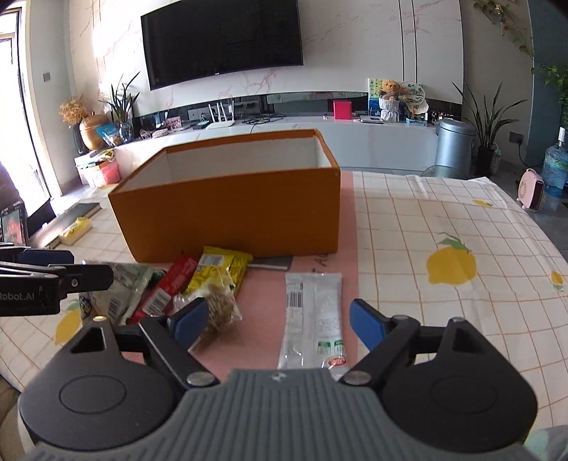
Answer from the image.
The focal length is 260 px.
range to the bin near x=454, y=145 (feet) = 4.0
the white packet near x=312, y=316 depth estimate (feet) = 0.8
point x=98, y=89 to point x=116, y=193 straight line (feet) = 7.9
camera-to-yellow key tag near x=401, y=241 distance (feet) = Yellow key tag not visible.
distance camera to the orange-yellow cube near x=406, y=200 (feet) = Not in the image.
3D dist the television near x=224, y=39 to point x=439, y=40 (feet) = 4.8
